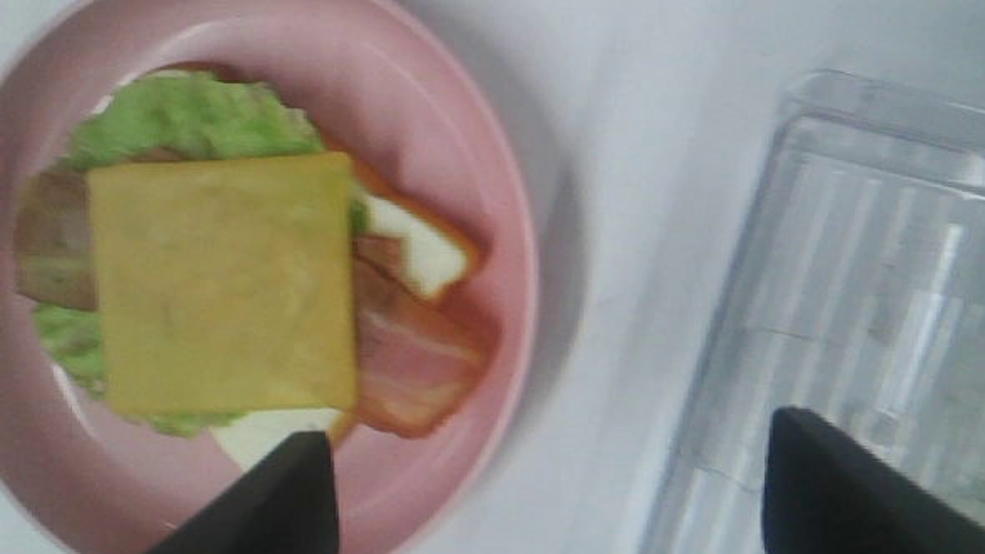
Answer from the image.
- Suppose someone pokes the yellow cheese square so it slides left in the picture; does it go toward the centre or away from the centre of the frame?
- away from the centre
- Would the horizontal pixel coordinate of the centre be smaller than that of the yellow cheese square?
- no
